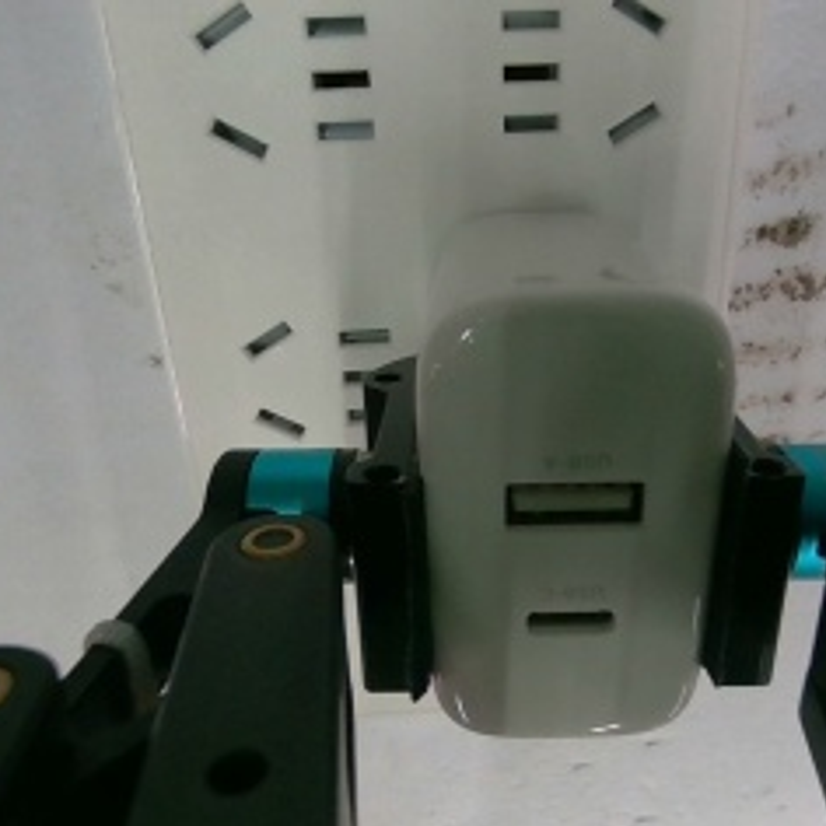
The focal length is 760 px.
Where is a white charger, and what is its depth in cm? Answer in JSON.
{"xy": [575, 362], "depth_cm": 7.3}
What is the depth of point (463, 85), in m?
0.101
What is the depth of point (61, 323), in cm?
13.9
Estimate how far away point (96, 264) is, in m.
0.135
